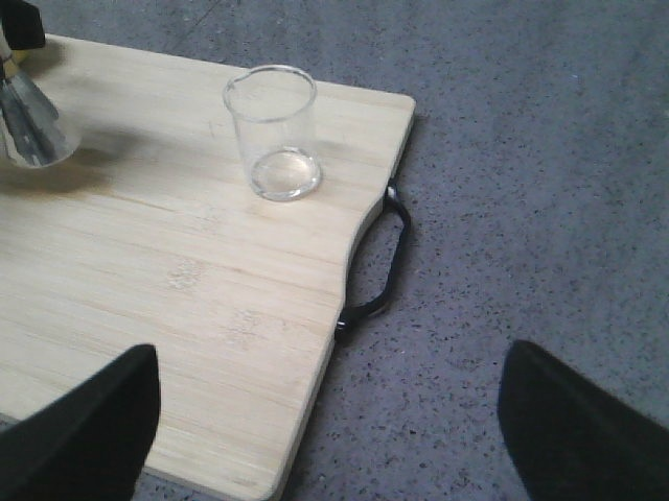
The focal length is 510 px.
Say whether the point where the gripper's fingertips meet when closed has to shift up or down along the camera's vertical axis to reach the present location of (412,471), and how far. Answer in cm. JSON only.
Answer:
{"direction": "down", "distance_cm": 6.7}

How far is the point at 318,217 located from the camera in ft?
0.952

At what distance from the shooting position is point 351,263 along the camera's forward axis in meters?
0.285

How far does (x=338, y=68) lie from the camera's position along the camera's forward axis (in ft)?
1.374

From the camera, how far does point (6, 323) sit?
24.7 cm

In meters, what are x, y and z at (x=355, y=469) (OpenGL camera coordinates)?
(0.007, -0.098, -0.219)

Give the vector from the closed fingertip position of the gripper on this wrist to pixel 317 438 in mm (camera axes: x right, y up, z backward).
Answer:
(-10, -57, -111)

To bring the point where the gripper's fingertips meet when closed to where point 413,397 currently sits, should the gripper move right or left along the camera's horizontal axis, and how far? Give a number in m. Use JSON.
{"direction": "right", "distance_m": 0.034}

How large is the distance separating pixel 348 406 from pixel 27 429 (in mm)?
173

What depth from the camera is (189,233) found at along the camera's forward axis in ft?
0.931

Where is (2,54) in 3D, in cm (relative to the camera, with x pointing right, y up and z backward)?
(-16.3, 9.0, -25.0)

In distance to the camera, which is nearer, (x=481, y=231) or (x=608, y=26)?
(x=481, y=231)

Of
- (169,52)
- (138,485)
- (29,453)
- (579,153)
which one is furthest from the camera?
(169,52)

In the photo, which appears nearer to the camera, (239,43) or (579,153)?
(579,153)

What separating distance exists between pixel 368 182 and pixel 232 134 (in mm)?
100

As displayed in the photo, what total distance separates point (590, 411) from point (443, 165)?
27.1 centimetres

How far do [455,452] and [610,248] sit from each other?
0.154 m

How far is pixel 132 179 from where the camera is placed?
31.2 centimetres

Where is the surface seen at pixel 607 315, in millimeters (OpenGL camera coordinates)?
(139, -39, -267)

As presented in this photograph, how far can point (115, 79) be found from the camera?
0.379 meters

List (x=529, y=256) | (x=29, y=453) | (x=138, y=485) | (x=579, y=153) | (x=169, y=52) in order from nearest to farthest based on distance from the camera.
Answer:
(x=29, y=453), (x=138, y=485), (x=529, y=256), (x=579, y=153), (x=169, y=52)

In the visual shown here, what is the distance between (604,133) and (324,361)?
265 millimetres

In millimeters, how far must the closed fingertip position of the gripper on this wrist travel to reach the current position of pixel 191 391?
129

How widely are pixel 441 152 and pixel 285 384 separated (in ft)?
0.654

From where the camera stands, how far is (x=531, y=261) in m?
0.290

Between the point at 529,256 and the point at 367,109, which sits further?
the point at 367,109

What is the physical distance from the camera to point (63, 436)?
0.253 feet
